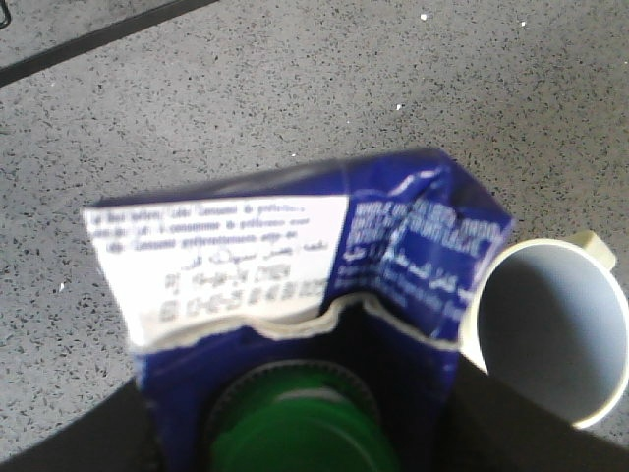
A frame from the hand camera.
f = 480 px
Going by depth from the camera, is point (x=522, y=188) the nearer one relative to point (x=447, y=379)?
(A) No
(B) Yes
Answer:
(A) No
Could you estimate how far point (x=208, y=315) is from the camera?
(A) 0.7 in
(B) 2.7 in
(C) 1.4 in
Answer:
(B) 2.7 in
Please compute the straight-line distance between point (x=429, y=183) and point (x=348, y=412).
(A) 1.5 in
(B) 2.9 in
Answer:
(A) 1.5 in
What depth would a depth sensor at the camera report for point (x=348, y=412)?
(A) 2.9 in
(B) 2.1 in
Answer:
(A) 2.9 in
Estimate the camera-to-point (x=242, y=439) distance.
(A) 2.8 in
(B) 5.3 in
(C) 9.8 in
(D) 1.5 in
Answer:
(A) 2.8 in
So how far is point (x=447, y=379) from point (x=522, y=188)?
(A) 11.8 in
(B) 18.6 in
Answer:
(A) 11.8 in
